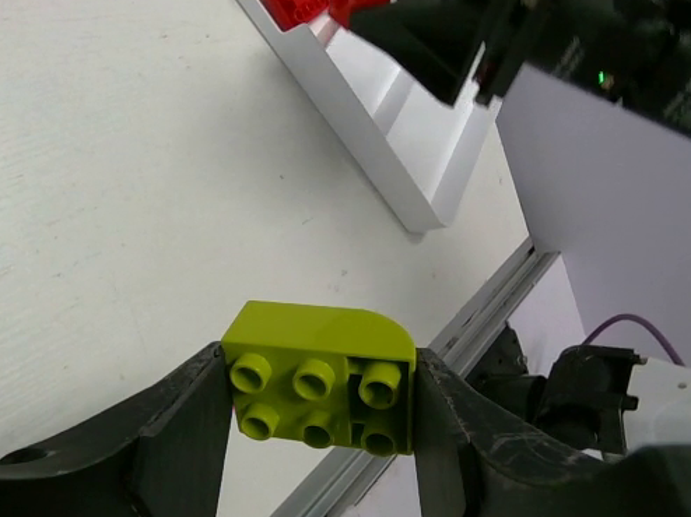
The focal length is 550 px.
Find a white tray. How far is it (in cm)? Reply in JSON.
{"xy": [416, 146], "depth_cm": 50.9}
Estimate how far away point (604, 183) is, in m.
0.66
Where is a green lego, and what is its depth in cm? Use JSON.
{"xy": [319, 375], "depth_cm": 12.6}
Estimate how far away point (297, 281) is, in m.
0.39
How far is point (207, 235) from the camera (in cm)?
34.0
